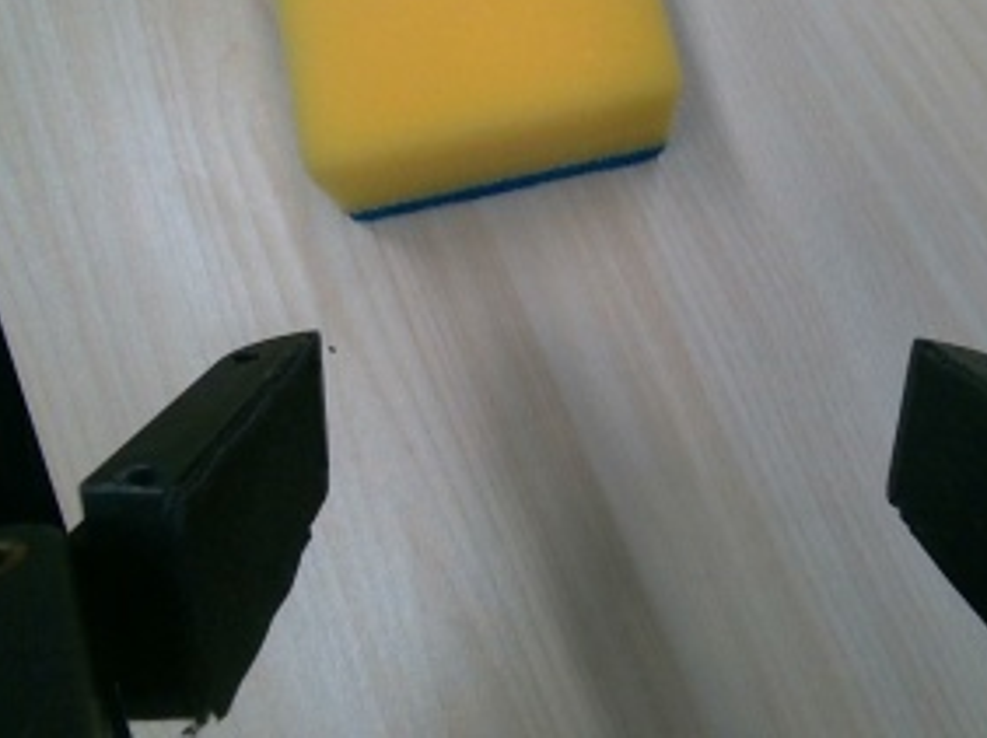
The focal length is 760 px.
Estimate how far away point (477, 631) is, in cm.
15.2
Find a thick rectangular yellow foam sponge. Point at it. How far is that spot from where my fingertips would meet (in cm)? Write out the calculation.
Where the fingertips would meet: pixel (593, 376), depth: about 11.2 cm
Thick rectangular yellow foam sponge: pixel (477, 26), depth: about 13.4 cm
Forward = object depth - fingertip depth = 13.4 - 11.2 = 2.2 cm
Right of the fingertips: about -1.9 cm
Down from the fingertips: about -6.0 cm
Straight-line distance = sqrt(forward^2 + right^2 + down^2) = sqrt(2.2^2 + (-1.9)^2 + (-6.0)^2) = 6.7 cm
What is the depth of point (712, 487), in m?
0.155
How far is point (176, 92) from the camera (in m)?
0.172
